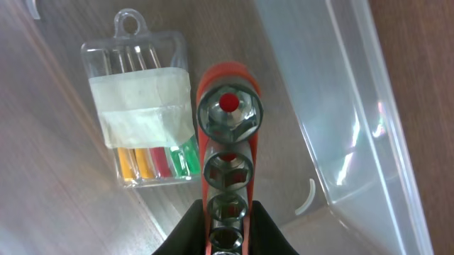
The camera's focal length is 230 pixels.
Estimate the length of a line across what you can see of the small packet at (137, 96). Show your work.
Physical size ≈ 6.4 cm
Edges: (94, 102), (189, 91)
Size in the image = √((189 − 94)² + (102 − 91)²) = 96 px
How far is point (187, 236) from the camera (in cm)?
6.4
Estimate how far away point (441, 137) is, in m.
0.224
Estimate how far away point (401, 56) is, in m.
0.203
